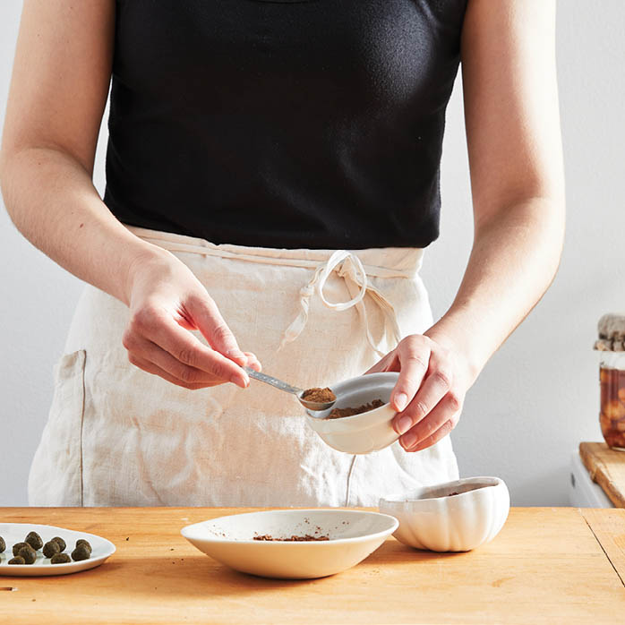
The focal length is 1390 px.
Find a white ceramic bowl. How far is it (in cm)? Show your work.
Position in the image: (292, 554)
Edges: (192, 543), (396, 527)
Size in pixels = √((396 - 192)² + (543 - 527)²) = 205 px
Physical size ≈ 17.0 cm
Distance = focal length × physical size / size in pixels = 1390 × 17.0 / 205 = 115.3 cm
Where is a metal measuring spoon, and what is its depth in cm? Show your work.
Position in the image: (288, 389)
Edges: (244, 368), (330, 407)
Size in pixels = √((330 - 244)² + (407 - 368)²) = 94 px
Physical size ≈ 8.7 cm
Distance = focal length × physical size / size in pixels = 1390 × 8.7 / 94 = 128.6 cm
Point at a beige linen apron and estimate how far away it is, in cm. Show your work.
Position in the image: (229, 421)
Edges: (32, 464), (430, 321)
Size in pixels = √((430 - 32)² + (464 - 321)²) = 423 px
Physical size ≈ 45.3 cm
Distance = focal length × physical size / size in pixels = 1390 × 45.3 / 423 = 148.9 cm
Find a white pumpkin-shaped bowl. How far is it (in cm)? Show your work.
Position in the image: (450, 514)
Edges: (380, 511), (509, 505)
Size in pixels = √((509 - 380)² + (511 - 505)²) = 129 px
Physical size ≈ 11.5 cm
Distance = focal length × physical size / size in pixels = 1390 × 11.5 / 129 = 123.9 cm
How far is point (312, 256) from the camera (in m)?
1.489
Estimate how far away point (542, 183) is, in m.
1.433
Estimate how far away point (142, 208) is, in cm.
151.5
